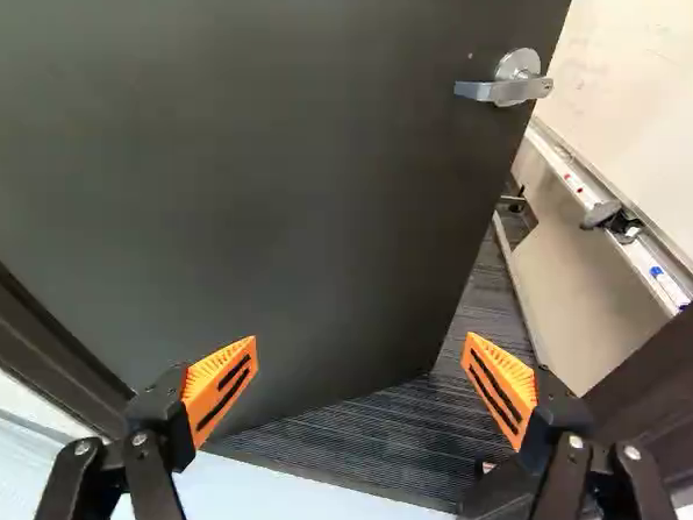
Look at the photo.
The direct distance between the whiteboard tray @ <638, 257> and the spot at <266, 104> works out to 34 inches.
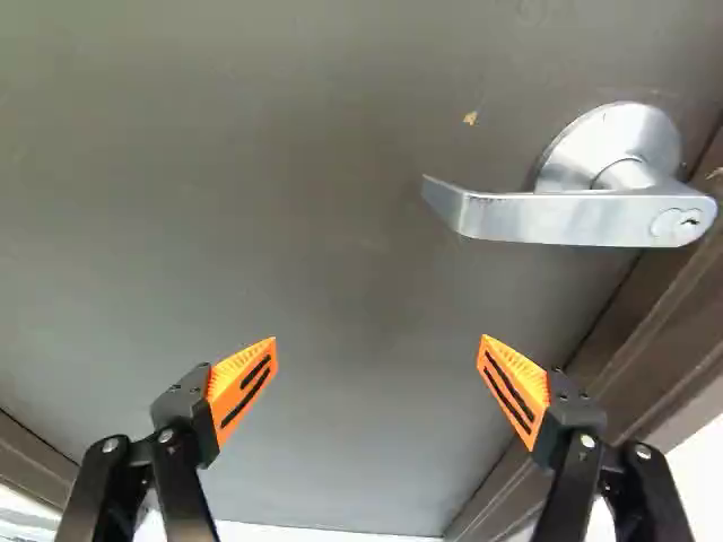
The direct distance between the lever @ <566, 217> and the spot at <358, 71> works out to 5 inches.
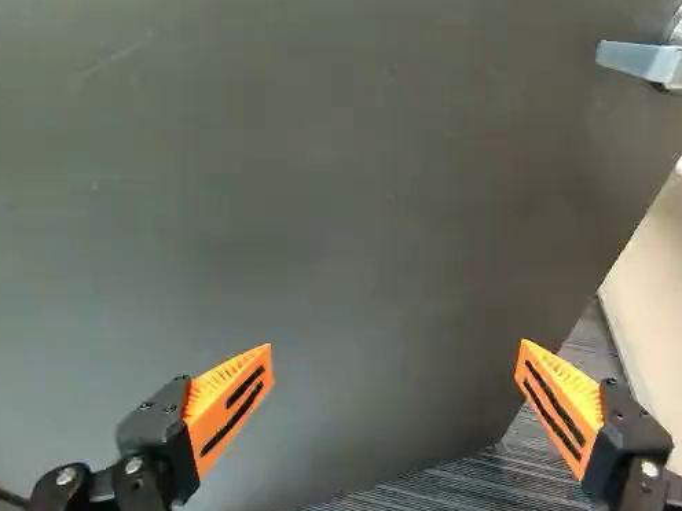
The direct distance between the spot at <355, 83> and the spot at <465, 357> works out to 17 inches.
